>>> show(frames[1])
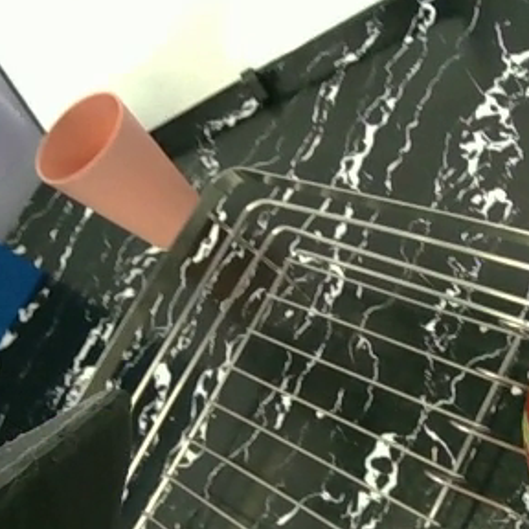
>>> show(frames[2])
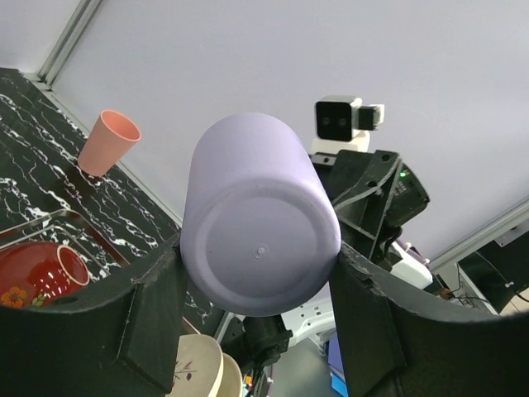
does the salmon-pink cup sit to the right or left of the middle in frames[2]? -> left
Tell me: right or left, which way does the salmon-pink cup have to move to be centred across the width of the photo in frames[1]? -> right
